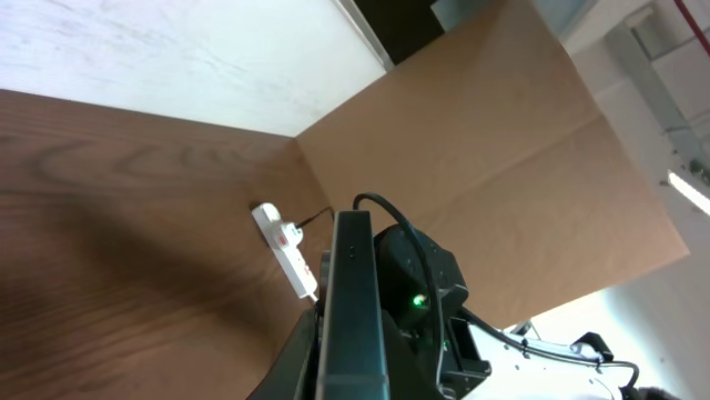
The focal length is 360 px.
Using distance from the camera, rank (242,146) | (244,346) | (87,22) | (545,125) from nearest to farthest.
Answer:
(87,22) → (244,346) → (242,146) → (545,125)

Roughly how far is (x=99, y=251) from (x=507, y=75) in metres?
0.96

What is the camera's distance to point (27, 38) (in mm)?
376

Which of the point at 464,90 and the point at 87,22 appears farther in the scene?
the point at 464,90

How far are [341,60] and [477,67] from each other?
39.3 centimetres

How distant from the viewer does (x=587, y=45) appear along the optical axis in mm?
2754

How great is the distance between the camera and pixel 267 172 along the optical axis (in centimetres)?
89.5

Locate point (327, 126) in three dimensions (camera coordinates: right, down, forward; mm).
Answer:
(-94, -232, 1127)

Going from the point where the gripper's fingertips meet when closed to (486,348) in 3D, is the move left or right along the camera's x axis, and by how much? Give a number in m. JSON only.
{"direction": "right", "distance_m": 0.111}

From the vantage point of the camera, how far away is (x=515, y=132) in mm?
958

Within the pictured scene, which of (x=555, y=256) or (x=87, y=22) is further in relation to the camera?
(x=555, y=256)

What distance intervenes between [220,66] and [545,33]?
80.6 centimetres

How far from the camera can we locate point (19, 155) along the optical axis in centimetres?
39.4

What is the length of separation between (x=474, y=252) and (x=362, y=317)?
0.99 metres

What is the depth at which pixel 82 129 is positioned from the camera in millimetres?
482

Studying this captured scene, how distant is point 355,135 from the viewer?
109.8cm

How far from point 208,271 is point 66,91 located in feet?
1.01

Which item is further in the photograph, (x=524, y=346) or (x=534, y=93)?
(x=534, y=93)

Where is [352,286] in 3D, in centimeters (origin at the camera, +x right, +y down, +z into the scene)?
(-0.1, 2.0, 8.2)

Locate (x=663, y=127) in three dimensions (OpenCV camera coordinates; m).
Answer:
(2.483, -0.594, 2.892)

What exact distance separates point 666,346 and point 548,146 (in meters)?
3.08

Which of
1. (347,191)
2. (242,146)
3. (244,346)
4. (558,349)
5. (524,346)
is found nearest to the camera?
(524,346)

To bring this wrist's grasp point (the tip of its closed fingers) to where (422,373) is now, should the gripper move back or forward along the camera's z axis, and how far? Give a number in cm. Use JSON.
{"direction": "back", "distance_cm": 3.3}

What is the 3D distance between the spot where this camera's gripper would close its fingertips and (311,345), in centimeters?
2.4

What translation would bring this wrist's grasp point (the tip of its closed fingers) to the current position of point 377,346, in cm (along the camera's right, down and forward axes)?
(0.5, -0.6, -2.6)

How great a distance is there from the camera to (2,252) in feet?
1.10

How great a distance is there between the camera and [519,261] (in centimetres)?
97.3
